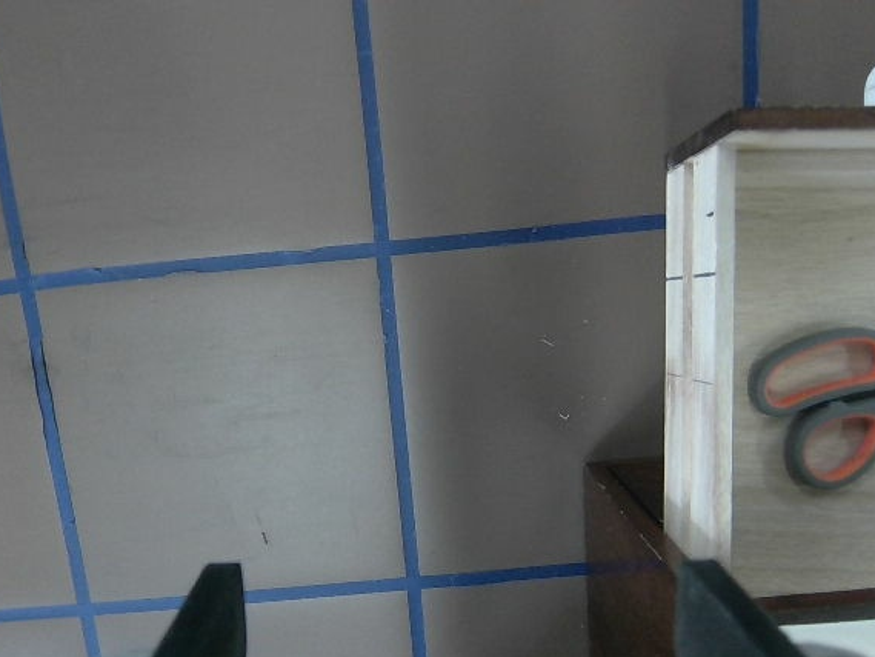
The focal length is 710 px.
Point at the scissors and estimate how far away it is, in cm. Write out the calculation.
Location: (825, 377)
Endpoints: (818, 333), (818, 486)
Size in the image = 486 - 333 = 153 px
Physical size ≈ 7.6 cm
Depth = focal length × physical size / size in the image = 710 × 7.6 / 153 = 35.3 cm
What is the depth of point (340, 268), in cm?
47.2
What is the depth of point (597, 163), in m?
0.459
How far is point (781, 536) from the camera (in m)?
0.358
